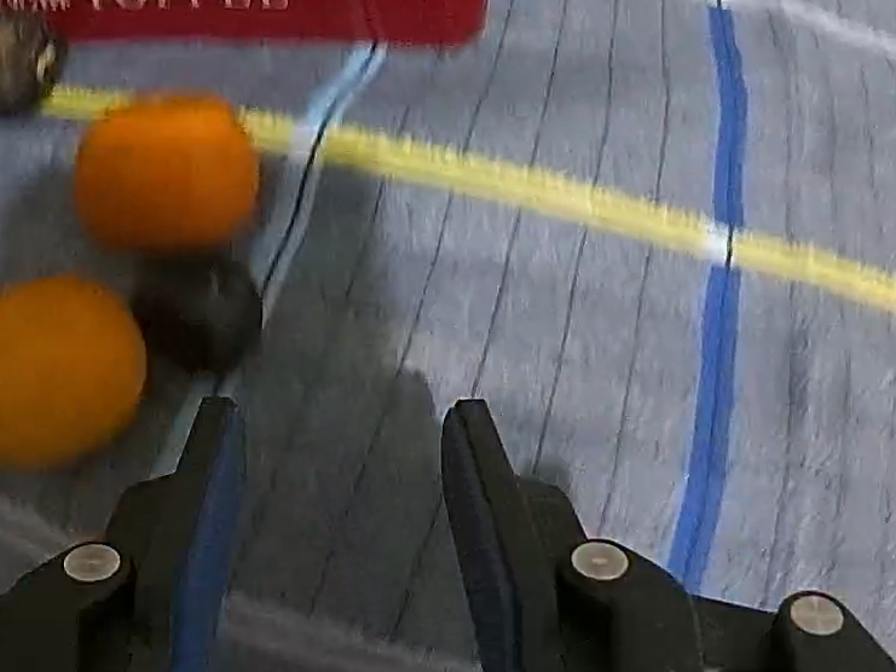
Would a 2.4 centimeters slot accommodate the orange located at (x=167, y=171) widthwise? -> no
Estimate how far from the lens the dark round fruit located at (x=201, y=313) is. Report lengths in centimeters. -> 14.3 centimeters
